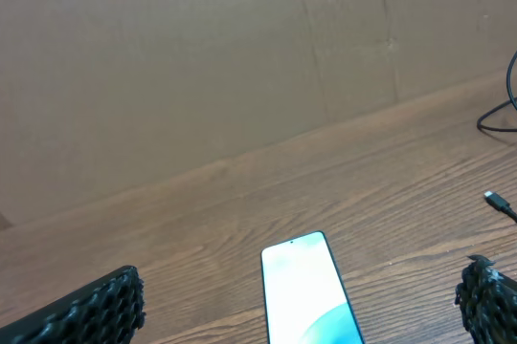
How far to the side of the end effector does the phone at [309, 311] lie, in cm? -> 1.6 centimeters to the right
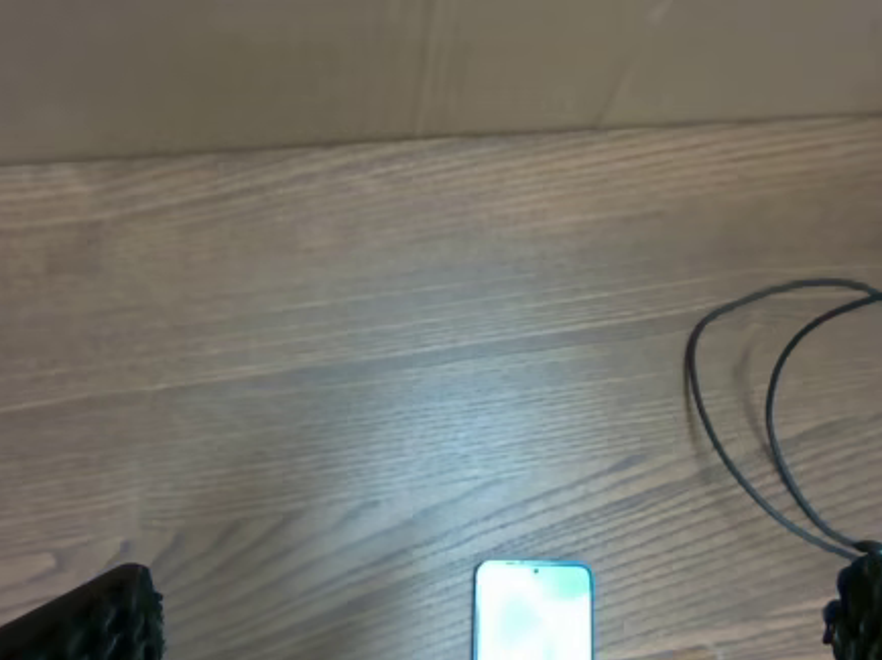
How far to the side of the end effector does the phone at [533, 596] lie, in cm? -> 3.4 centimeters to the right
